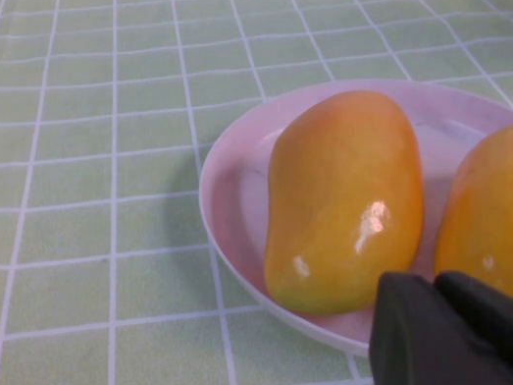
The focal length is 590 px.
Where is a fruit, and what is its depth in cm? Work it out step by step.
Location: (346, 183)
Edges: (269, 198), (423, 206)
Span in pixels = √((423 - 269)² + (206 - 198)²) = 154 px
True span ≈ 6.2 cm
Depth = focal length × true span / span in pixels = 590 × 6.2 / 154 = 23.8 cm
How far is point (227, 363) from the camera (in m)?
0.243
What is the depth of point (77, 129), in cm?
37.1
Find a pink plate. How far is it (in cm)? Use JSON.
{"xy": [450, 119], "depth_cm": 34.1}
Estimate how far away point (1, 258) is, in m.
0.295
